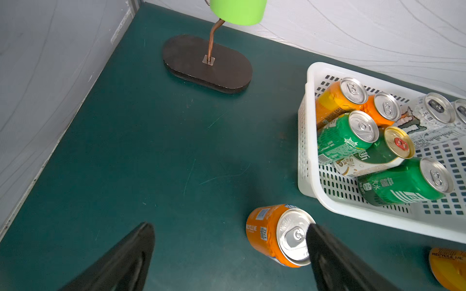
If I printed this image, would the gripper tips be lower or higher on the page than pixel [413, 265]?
Higher.
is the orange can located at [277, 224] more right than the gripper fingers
Yes
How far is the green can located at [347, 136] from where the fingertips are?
25 cm.
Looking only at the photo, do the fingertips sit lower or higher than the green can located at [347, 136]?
Lower.
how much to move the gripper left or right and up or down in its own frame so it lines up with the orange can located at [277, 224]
Right: 5 cm, then down: 7 cm.
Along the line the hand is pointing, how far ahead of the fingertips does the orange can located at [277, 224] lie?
6 cm.
